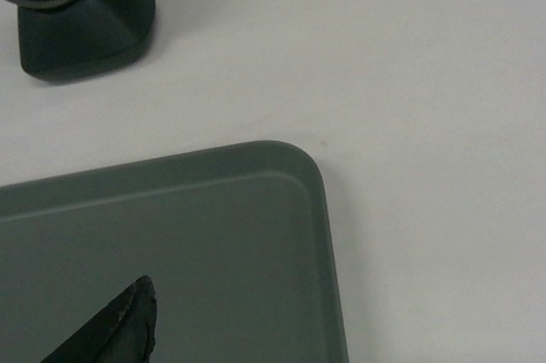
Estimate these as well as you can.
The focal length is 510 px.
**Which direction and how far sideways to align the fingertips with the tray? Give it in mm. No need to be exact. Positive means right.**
-169

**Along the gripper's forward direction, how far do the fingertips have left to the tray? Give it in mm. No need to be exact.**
126

